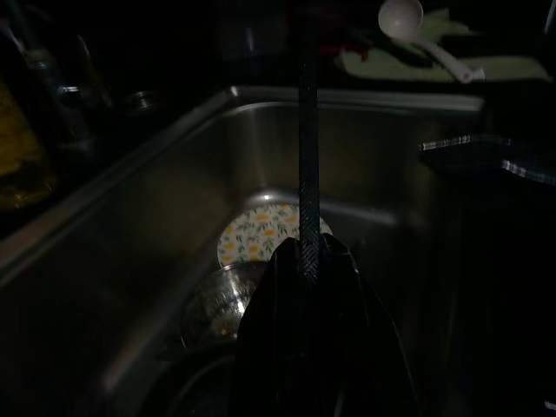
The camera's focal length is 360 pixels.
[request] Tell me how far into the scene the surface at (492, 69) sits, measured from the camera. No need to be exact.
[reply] 0.47 m
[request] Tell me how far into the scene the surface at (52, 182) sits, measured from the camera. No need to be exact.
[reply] 0.36 m
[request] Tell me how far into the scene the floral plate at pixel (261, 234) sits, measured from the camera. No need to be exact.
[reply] 0.57 m
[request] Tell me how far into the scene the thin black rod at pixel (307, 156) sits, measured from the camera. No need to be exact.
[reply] 0.10 m
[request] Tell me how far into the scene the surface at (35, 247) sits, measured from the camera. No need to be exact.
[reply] 0.33 m
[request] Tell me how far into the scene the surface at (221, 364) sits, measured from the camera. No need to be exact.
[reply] 0.30 m
